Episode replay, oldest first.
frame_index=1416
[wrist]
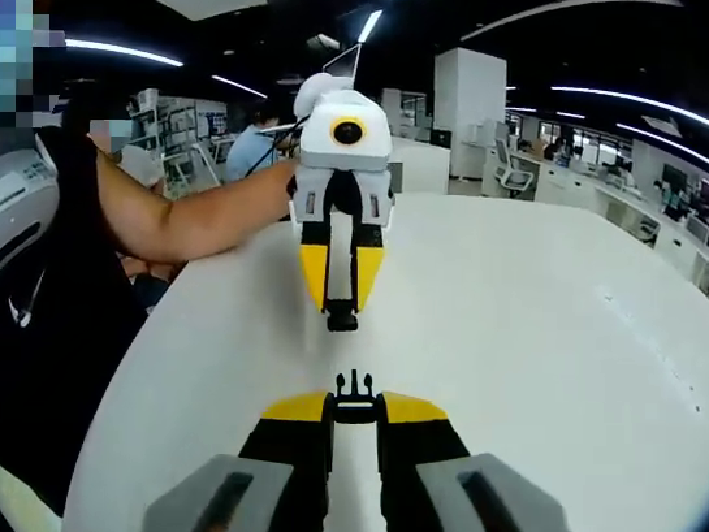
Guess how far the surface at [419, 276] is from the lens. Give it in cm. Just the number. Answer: 33
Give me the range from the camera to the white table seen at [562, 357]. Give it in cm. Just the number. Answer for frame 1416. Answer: 20
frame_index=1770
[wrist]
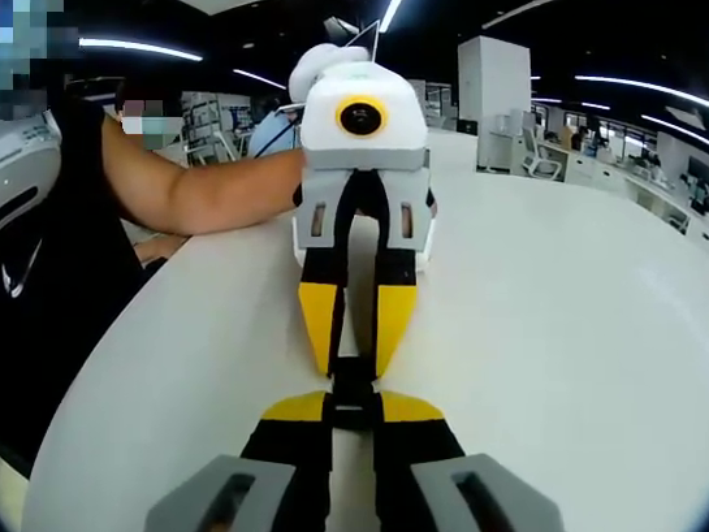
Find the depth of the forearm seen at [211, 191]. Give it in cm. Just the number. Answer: 31
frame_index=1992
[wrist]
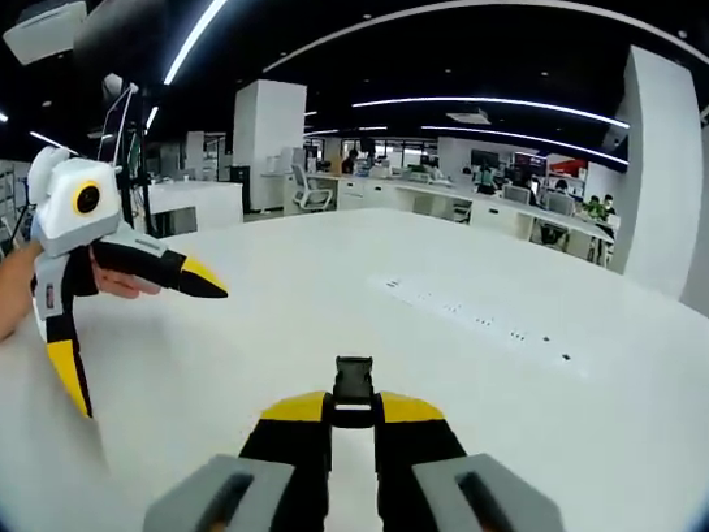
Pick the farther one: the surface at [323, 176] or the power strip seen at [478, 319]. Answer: surface at [323, 176]
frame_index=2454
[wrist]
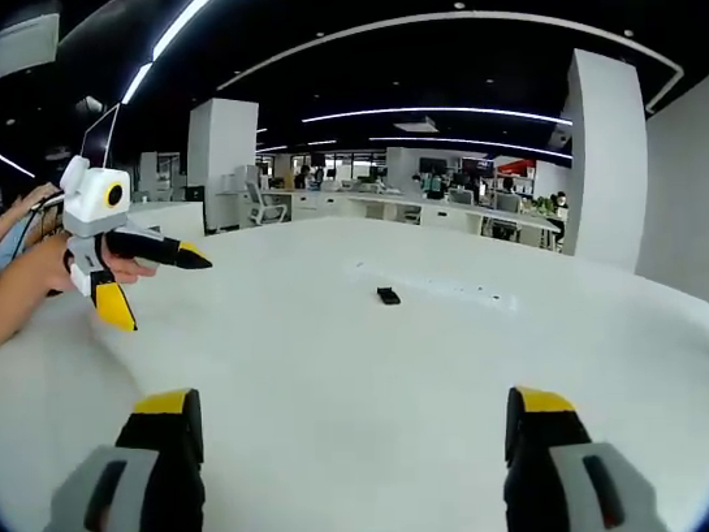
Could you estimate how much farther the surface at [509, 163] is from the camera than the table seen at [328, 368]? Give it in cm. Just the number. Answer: 452
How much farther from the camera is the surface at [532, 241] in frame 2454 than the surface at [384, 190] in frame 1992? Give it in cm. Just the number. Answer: 113
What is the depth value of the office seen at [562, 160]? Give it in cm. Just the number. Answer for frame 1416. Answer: 274
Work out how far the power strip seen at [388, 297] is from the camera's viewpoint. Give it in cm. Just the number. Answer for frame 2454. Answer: 34
